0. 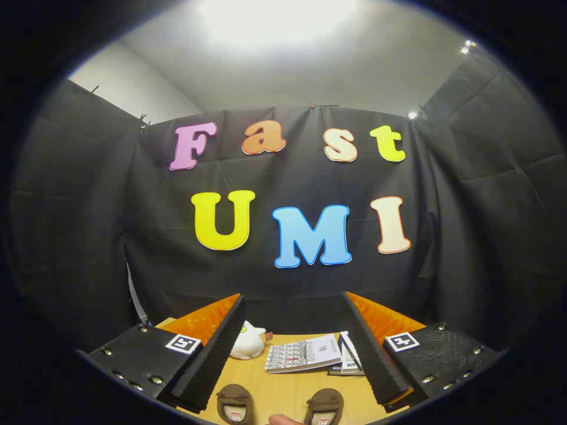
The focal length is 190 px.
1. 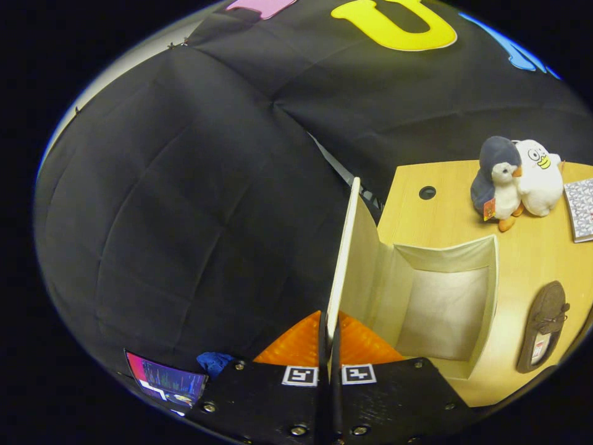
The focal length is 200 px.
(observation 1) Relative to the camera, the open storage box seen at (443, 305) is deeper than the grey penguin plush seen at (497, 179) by 7 centimetres.
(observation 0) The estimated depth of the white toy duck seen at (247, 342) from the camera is 49 centimetres.
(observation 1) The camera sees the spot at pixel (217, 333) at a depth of 72 centimetres.
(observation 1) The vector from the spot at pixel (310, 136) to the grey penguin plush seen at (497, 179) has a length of 76 centimetres.
